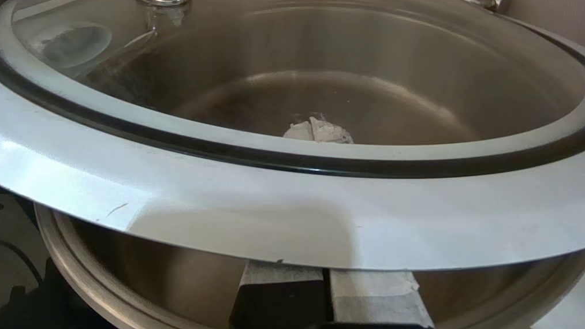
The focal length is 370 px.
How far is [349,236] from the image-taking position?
81 millimetres

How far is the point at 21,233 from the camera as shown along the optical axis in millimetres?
305

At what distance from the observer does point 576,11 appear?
0.924ft

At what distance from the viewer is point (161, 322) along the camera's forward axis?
112 mm

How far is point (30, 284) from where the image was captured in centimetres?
27.1

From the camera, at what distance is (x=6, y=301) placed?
25.9 cm

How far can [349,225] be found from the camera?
83 mm

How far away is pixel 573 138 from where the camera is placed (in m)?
0.114

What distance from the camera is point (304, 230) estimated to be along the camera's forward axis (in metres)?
0.081
